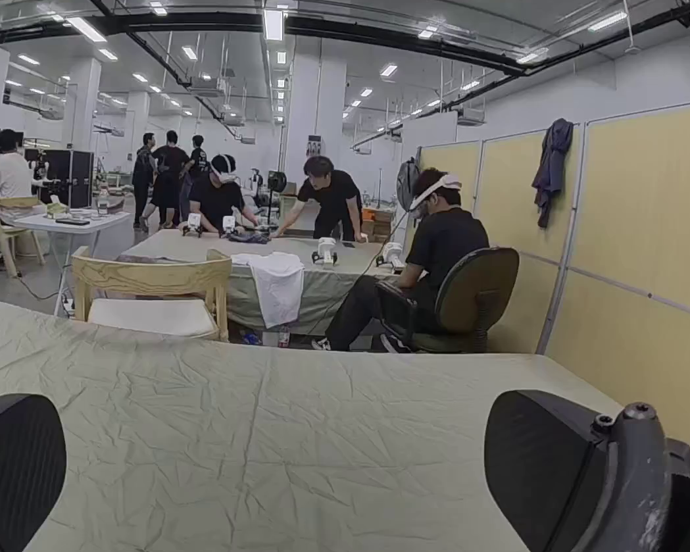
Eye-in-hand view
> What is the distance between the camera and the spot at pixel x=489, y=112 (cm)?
Approximately 952.2 cm
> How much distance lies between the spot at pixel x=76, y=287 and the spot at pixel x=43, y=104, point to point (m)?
Approximately 8.864 m
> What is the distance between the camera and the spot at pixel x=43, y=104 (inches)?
Approximately 239.5 in
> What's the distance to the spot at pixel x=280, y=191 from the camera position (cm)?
Approximately 566.7 cm
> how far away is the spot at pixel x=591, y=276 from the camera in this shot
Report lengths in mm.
Approximately 1400 mm
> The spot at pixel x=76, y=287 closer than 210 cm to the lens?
Yes
